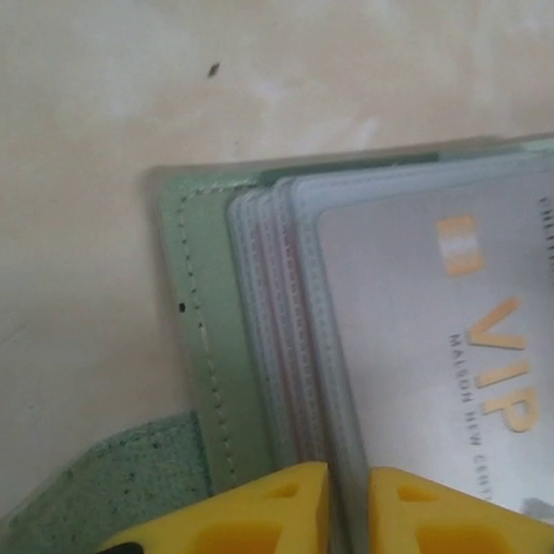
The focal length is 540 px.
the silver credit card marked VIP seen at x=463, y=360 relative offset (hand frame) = Right 23 millimeters; up 14 millimeters; forward 21 millimeters.
